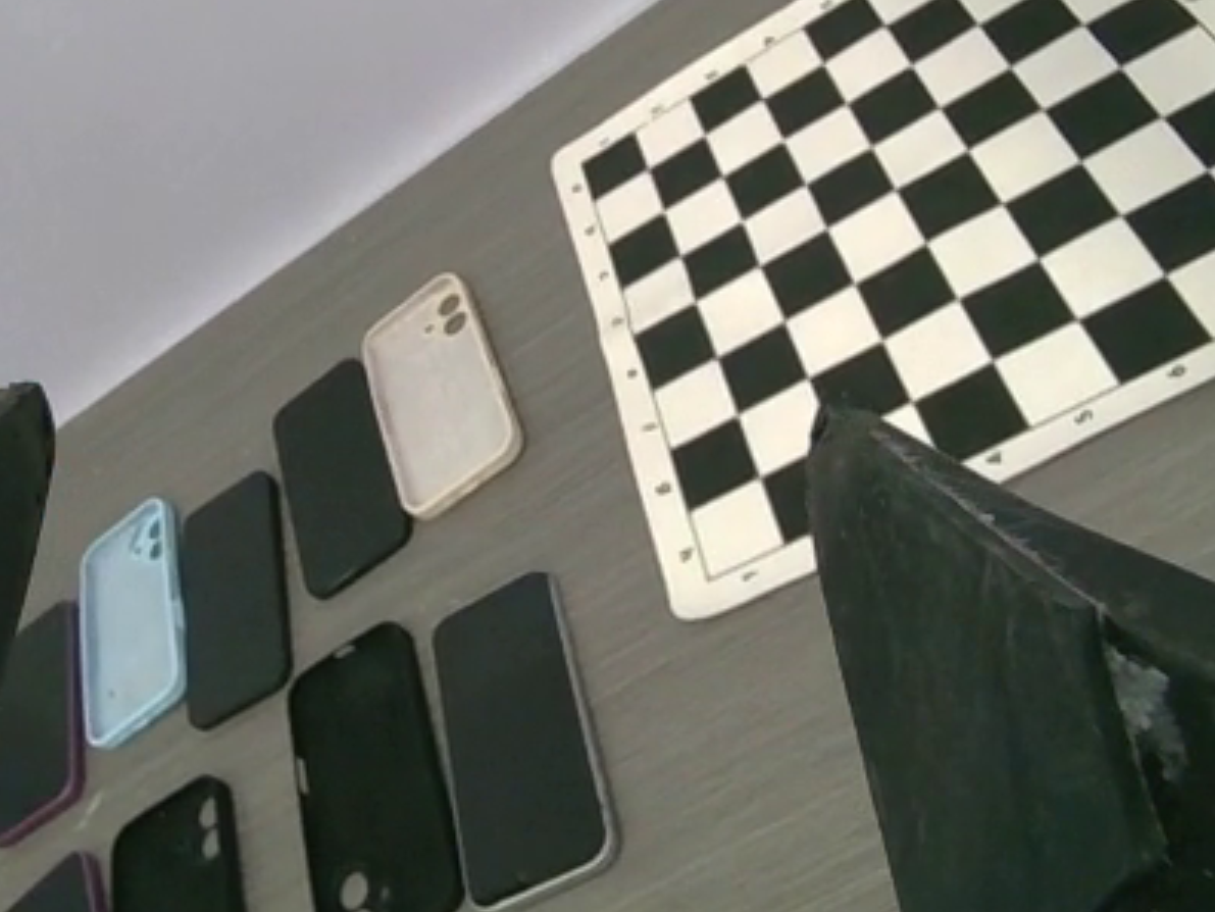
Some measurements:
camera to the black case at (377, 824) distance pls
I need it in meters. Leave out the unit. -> 0.608
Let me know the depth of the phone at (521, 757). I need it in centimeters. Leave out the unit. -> 57.8
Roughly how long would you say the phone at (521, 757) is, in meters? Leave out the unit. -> 0.139
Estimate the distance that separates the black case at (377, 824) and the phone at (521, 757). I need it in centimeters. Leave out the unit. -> 8.3
